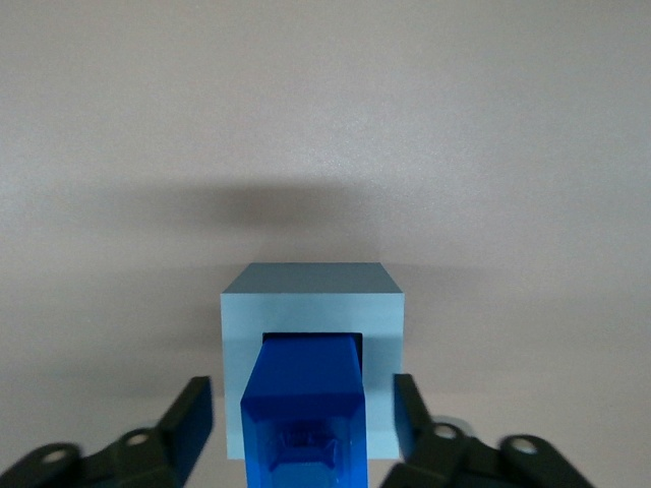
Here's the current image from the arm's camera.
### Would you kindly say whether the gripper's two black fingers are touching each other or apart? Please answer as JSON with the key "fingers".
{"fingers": "apart"}

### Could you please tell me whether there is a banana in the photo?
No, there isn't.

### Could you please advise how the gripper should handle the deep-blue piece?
Grip it evenly on its two opposite sides and keep it straight as it moves, so that it doesn't twist or catch.

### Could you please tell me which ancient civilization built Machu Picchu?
The Inca.

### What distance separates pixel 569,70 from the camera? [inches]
I'd estimate 10.2 in.

